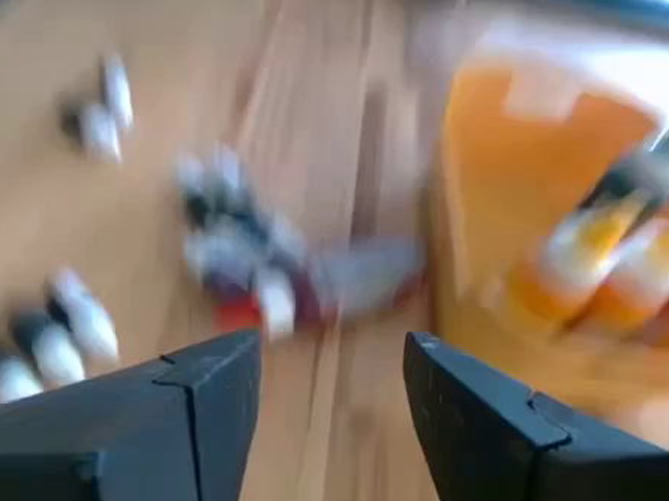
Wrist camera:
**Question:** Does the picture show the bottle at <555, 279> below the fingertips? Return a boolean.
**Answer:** False

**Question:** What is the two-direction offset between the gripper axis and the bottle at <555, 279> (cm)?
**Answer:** 10.0 cm to the right; 2.2 cm down

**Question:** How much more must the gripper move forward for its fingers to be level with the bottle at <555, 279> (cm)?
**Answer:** About 9.4 cm

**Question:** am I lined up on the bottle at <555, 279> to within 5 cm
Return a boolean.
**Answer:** False

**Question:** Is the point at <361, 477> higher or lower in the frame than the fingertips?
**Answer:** Lower

